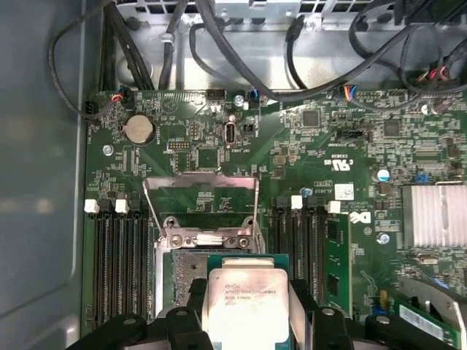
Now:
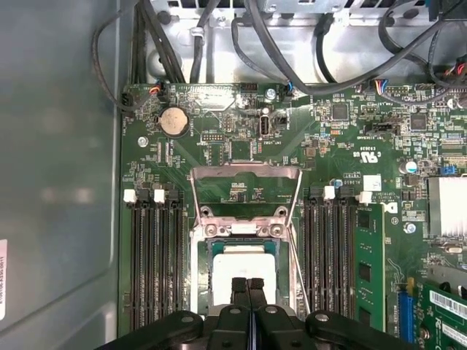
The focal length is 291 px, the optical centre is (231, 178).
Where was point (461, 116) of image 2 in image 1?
[436, 122]
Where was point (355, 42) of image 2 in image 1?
[328, 47]
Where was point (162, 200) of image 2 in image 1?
[124, 211]
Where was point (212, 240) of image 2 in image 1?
[177, 252]
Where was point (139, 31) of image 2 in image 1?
[108, 38]
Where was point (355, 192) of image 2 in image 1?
[326, 201]
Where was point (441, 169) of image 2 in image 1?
[415, 177]
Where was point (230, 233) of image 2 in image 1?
[196, 244]
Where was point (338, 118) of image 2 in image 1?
[308, 125]
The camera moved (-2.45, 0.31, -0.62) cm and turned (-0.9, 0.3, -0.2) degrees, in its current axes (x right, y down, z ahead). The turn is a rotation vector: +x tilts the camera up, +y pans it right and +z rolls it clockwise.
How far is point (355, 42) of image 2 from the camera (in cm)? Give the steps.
Same point in image 1: (328, 47)
Lens distortion: small
Corrected for the turn = (328, 47) rotated by (0.9, -0.3, 0.2) degrees = (327, 42)
Disparity in x = 327 − 355 = -28 px
Pixels from centre = 327 − 231 = 96 px
Depth = (focal length × move right − pixels from centre × move ahead) ÷ disparity = (291 × (-2.45) − 96 × (-0.62)) ÷ (-28) = (-712.95 − (-59.52)) ÷ (-28) = -653.43 ÷ (-28) = 23.3 cm
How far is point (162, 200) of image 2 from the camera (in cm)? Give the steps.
Same point in image 1: (124, 211)
Lens distortion: small
Corrected for the turn = (124, 211) rotated by (0.9, -0.3, 0.2) degrees = (122, 206)
Disparity in x = 122 − 162 = -40 px
Pixels from centre = 122 − 231 = -109 px
Depth = (focal length × move right − pixels from centre × move ahead) ÷ disparity = (291 × (-2.45) − (-109) × (-0.62)) ÷ (-40) = (-712.95 − 67.58) ÷ (-40) = -780.53 ÷ (-40) = 19.5 cm
